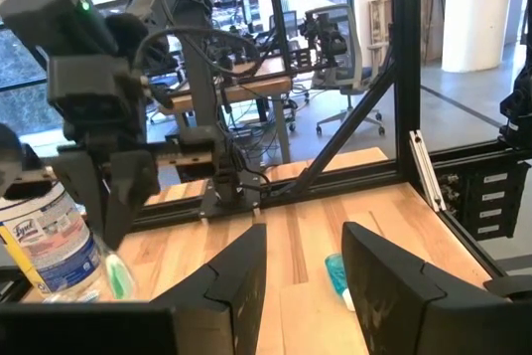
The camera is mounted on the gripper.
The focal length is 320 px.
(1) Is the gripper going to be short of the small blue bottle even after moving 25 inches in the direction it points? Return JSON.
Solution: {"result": false}
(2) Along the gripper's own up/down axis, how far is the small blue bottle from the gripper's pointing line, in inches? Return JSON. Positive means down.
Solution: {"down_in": 8.3}
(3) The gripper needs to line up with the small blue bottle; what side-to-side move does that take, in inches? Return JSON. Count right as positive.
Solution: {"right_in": 2.7}
